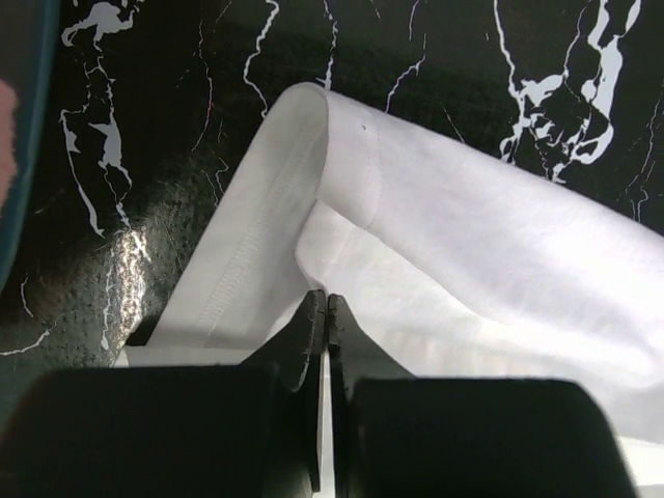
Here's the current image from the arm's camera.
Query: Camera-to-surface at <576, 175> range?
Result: The depth of the surface at <576, 175> is 18.1 centimeters.
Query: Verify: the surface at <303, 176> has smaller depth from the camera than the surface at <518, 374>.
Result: yes
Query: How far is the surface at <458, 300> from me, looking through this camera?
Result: The surface at <458, 300> sits 17.1 centimeters from the camera.
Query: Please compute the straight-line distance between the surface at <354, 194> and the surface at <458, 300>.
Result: Taking depth into account, the surface at <354, 194> and the surface at <458, 300> are 7.2 centimeters apart.
